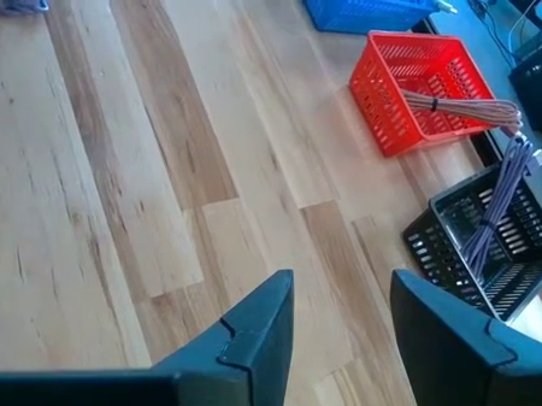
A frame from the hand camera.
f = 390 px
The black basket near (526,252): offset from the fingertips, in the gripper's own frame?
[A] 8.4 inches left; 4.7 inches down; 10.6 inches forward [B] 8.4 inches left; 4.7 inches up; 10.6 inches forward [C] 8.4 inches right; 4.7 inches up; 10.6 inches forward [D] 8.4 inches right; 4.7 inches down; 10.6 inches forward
D
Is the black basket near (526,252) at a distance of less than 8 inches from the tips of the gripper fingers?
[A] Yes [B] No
B
